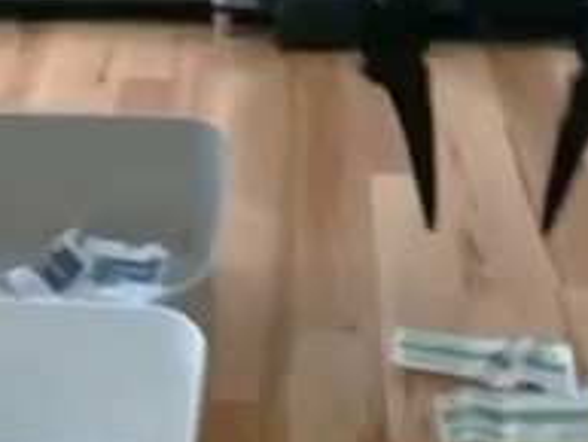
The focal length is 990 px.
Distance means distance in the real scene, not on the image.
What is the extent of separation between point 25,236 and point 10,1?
0.310m

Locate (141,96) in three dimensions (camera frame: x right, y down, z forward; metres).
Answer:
(-0.104, -0.083, 0.673)

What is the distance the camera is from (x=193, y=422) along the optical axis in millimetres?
326

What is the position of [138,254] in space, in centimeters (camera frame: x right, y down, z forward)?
(-8.0, 1.7, 49.8)

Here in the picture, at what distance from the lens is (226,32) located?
0.750m

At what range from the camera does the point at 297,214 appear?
1.863ft

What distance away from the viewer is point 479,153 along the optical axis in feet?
2.049

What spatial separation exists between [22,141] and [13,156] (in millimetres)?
10

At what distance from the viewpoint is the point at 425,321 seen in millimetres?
496

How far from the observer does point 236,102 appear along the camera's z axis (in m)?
0.668

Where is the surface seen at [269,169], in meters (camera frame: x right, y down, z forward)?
(-0.016, -0.030, 0.606)

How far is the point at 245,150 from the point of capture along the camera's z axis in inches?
24.48

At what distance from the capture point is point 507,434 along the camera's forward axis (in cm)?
43.2

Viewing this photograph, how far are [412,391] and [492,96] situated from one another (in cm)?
28.8

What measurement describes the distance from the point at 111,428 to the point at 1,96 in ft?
1.121

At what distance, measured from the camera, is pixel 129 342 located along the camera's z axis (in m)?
0.375

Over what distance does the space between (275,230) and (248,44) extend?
0.749 feet

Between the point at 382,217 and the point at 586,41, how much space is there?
0.185m
